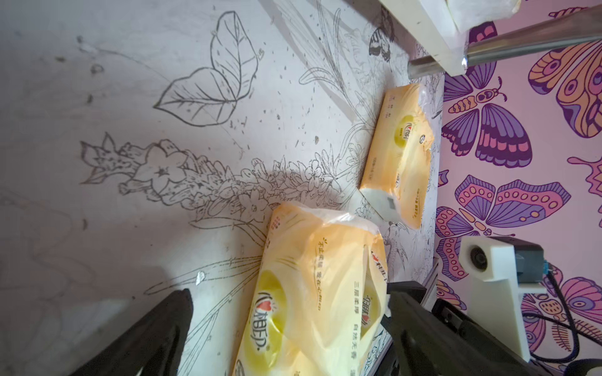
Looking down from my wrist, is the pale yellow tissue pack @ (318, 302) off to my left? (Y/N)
N
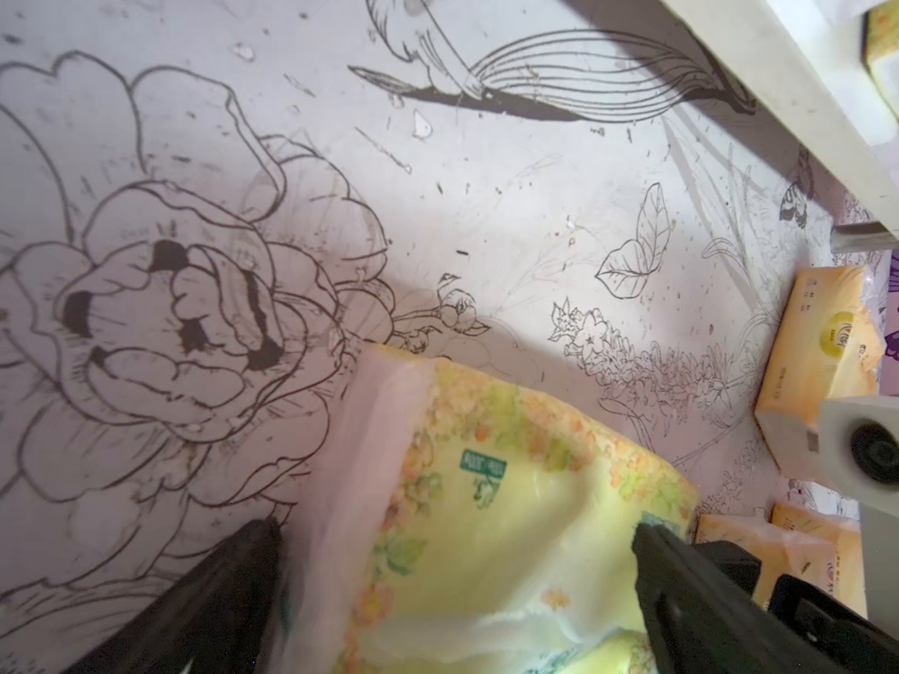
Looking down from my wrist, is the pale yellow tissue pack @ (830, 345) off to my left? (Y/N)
N
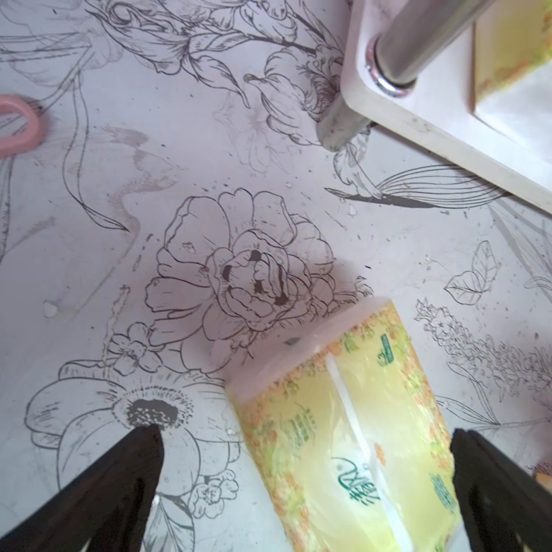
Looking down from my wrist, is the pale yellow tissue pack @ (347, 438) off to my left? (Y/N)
N
